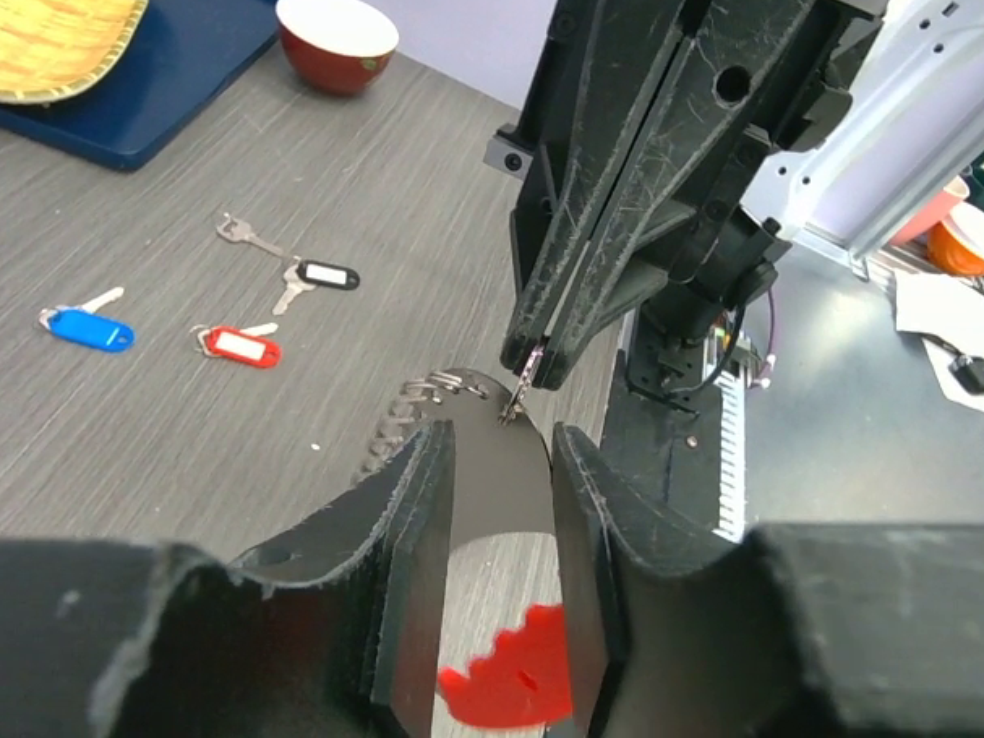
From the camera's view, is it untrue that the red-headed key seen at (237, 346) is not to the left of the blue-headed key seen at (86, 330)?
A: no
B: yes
A

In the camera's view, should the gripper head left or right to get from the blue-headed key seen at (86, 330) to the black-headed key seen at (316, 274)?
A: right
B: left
A

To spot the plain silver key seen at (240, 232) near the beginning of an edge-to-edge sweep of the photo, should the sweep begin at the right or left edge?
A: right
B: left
B

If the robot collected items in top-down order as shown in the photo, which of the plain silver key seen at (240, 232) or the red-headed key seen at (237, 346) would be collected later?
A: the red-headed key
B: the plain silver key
A

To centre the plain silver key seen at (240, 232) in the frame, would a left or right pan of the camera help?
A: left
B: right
A

